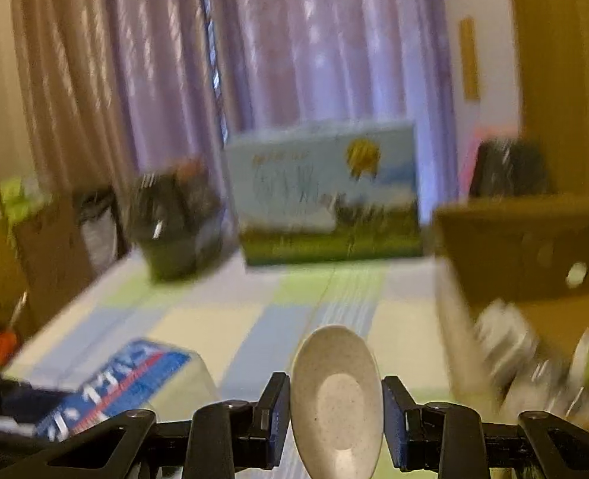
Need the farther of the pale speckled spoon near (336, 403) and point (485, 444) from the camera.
The pale speckled spoon near (336, 403) is more distant.
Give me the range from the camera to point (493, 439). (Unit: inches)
It's about 3.2 in away.
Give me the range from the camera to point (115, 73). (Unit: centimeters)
Maybe 162.5 cm.
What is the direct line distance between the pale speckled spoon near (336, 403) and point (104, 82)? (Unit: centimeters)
I get 183.3 cm.
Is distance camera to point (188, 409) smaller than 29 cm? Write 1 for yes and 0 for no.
1
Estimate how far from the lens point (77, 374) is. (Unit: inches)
About 19.6 in.
